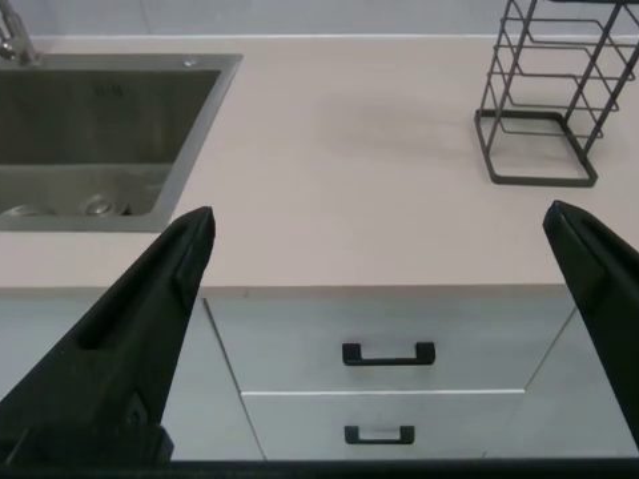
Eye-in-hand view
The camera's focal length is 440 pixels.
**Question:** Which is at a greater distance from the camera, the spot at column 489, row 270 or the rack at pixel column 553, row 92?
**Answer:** The rack at pixel column 553, row 92.

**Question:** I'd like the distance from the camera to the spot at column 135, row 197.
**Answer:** 73.4 centimetres.

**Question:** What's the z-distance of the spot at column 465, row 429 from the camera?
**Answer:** 60.9 centimetres.

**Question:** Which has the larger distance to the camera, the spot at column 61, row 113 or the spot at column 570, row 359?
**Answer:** The spot at column 61, row 113.

